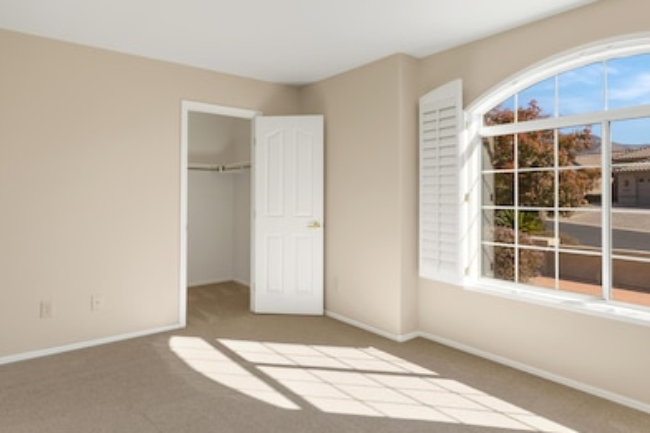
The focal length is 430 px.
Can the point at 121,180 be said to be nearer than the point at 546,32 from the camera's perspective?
No

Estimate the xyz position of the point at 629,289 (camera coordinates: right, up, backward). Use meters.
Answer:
(2.10, -0.50, -2.82)

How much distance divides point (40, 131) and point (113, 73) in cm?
80

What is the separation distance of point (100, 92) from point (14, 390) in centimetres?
244

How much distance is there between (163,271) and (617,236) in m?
3.93

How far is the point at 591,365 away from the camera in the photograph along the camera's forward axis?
2845mm

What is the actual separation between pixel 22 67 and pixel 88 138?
0.71 metres

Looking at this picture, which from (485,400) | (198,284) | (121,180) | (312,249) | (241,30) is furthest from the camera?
(198,284)

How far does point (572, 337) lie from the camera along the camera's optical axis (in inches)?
116

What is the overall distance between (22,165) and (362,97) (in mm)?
3017

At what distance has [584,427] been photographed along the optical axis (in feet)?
8.04

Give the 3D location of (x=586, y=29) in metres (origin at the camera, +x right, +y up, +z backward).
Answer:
(1.82, 1.30, -2.78)

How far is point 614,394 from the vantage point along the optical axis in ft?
8.95

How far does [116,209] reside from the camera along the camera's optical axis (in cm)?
409

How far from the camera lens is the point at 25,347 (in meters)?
3.67

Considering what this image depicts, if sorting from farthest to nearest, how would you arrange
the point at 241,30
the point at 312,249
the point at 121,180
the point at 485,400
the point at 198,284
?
the point at 198,284, the point at 312,249, the point at 121,180, the point at 241,30, the point at 485,400

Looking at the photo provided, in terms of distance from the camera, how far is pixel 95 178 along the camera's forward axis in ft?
13.0

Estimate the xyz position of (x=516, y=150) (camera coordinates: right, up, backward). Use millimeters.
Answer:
(1605, 558, -3435)

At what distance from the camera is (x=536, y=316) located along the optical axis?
10.3 ft

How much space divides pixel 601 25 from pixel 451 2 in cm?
101

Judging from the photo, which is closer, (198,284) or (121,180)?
(121,180)

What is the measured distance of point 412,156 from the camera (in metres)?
4.02
